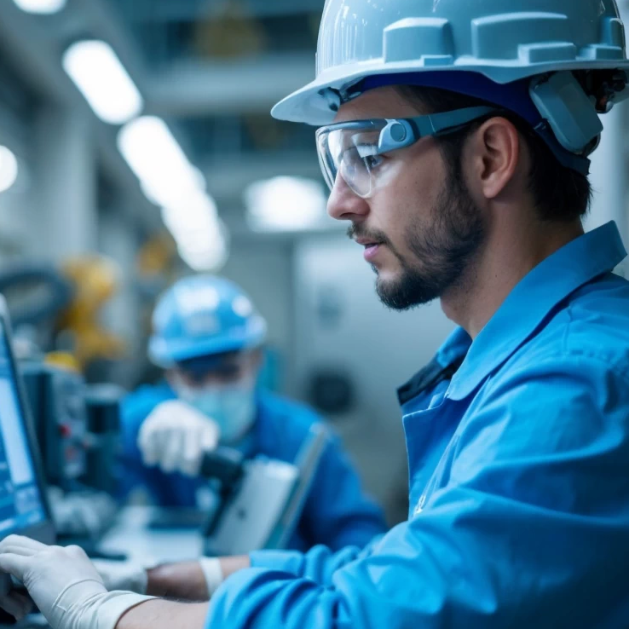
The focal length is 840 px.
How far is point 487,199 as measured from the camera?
3.41 feet

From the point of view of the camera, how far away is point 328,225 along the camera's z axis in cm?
753

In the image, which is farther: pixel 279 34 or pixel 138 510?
pixel 279 34

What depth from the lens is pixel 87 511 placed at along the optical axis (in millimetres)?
1849

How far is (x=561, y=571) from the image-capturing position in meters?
0.71

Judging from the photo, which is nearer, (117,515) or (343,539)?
(343,539)

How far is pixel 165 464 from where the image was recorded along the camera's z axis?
202cm

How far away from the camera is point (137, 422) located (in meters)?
2.76

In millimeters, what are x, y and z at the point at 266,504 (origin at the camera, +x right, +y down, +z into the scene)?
(-102, 405, 1774)

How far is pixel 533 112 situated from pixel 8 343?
0.86 metres

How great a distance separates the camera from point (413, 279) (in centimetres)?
108

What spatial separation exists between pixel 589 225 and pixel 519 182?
5.33ft

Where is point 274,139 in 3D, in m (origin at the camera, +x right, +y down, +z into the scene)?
(-0.39, -1.69, 8.18)

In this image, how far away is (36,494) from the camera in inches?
51.3

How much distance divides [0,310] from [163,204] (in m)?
6.64

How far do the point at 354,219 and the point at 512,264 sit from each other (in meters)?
0.22

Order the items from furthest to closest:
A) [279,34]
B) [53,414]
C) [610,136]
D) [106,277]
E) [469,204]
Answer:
[279,34]
[106,277]
[610,136]
[53,414]
[469,204]

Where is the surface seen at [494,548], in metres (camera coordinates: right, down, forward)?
(0.15, 0.20, 0.71)

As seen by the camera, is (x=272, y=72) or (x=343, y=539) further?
(x=272, y=72)

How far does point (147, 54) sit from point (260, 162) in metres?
2.16

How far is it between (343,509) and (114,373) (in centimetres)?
275

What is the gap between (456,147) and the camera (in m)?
1.03

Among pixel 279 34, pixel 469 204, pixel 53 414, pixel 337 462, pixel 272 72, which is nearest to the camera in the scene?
pixel 469 204
